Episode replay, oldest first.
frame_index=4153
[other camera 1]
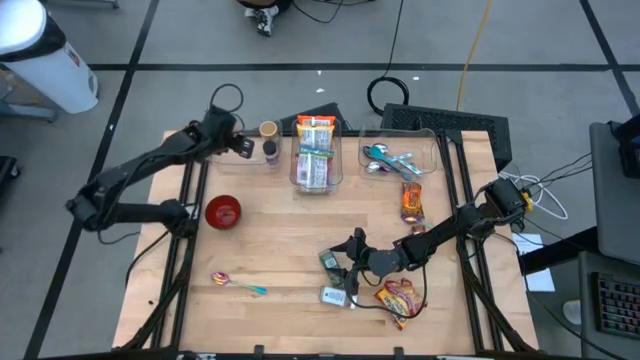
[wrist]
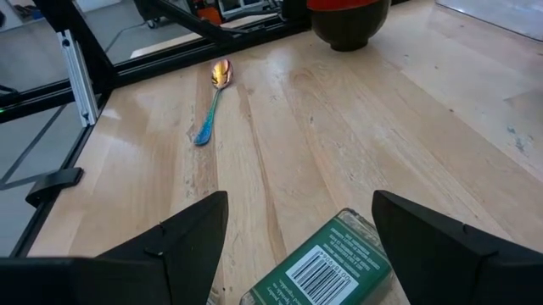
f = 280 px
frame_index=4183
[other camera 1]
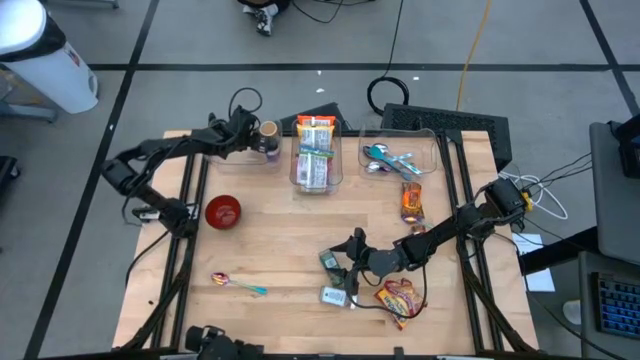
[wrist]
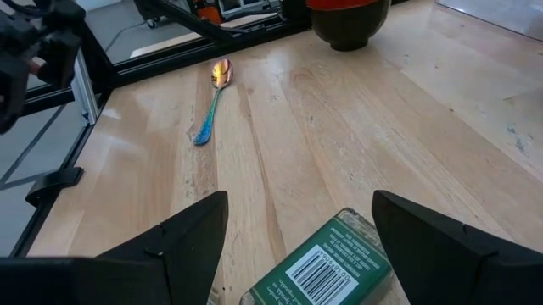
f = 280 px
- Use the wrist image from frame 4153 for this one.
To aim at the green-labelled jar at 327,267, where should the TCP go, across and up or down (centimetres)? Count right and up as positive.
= (+2, -5)
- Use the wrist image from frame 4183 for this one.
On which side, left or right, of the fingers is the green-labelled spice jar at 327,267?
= right
